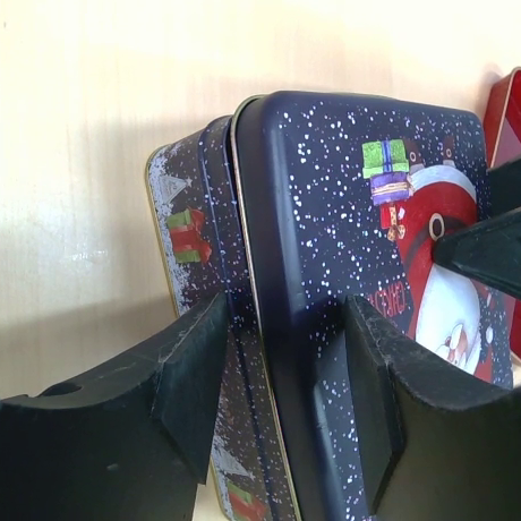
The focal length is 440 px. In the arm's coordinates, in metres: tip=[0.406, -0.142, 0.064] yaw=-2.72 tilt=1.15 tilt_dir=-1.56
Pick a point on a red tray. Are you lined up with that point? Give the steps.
Red tray: pixel (518, 124)
Spot straight below the gripper: (285, 303)
Error right in the image ≈ 0.323 m
Error up in the image ≈ 0.166 m
Image right, in the arm's axes = (cos(yaw), sin(yaw)) = (cos(-2.72), sin(-2.72)) = (-0.912, -0.409)
Image up, in the arm's axes = (-sin(yaw), cos(yaw)) = (0.409, -0.912)
Move = error right × image right + error up × image up = 0.323 × (-0.912, -0.409) + 0.166 × (0.409, -0.912) = (-0.227, -0.283) m
New position = tip + move = (0.406, -0.142) + (-0.227, -0.283) = (0.179, -0.425) m
Distance to move = √((-0.227)² + (-0.283)²) = 0.363 m
Lined up (within 0.02 m)? 0.363 ≥ 0.02, so no
